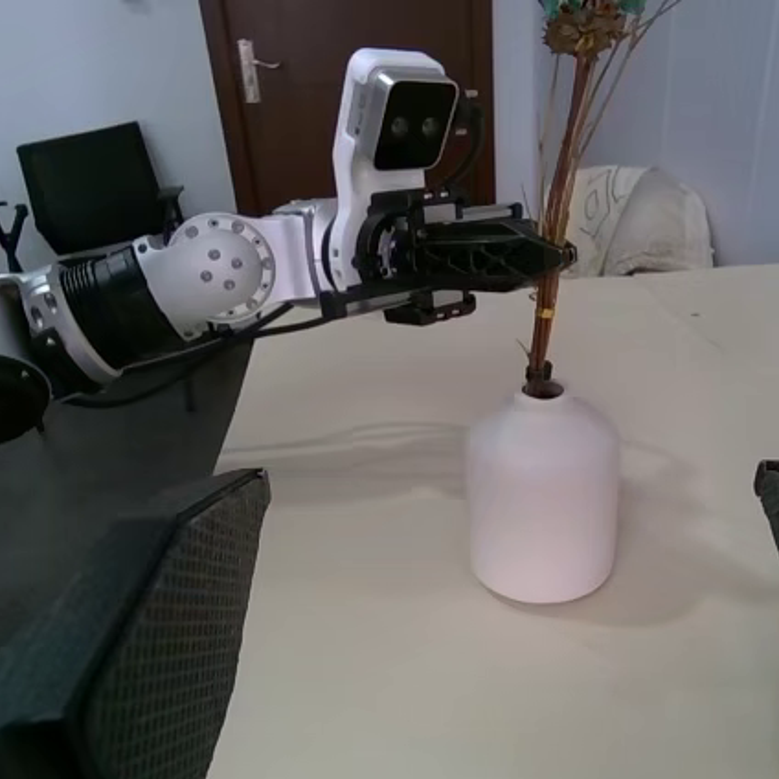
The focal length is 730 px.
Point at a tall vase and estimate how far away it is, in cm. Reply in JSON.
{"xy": [546, 454], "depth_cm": 30.4}
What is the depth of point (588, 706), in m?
0.294
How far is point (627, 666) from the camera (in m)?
0.314
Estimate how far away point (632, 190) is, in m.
1.215
